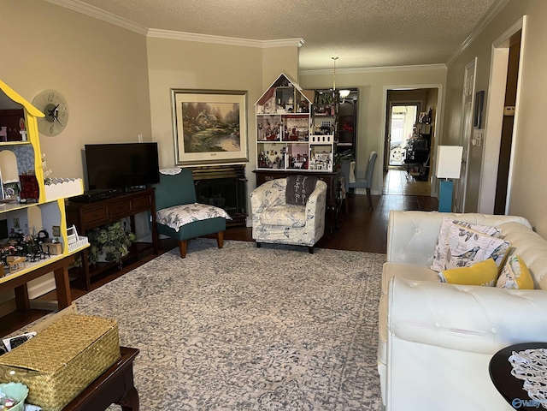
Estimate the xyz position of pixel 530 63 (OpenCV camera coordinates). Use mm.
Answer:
(1867, -1028, 2922)

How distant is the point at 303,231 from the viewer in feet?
14.7

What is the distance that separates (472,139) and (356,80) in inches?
152

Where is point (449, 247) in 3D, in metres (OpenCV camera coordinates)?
(1.11, 0.26, 2.55)

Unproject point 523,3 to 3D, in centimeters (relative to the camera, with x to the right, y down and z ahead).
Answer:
(195, -157, 313)

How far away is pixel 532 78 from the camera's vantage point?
2.87 meters

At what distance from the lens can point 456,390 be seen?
5.30ft

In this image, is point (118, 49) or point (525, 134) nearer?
point (525, 134)

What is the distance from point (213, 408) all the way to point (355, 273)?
223 cm

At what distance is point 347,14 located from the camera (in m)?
4.22

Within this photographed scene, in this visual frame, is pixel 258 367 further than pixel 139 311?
No

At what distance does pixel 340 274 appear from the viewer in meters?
3.92

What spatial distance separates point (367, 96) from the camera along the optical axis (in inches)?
323

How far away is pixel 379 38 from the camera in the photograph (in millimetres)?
5418

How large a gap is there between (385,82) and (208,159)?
4.44m

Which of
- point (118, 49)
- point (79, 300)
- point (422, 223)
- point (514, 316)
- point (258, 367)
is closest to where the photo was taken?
point (514, 316)

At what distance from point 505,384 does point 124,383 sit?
1.35m

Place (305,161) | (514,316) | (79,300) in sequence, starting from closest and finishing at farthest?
(514,316) < (79,300) < (305,161)

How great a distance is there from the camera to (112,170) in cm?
412

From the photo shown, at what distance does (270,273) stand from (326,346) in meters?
1.40

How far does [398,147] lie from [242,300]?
13.3 m

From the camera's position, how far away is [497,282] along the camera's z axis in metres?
1.90
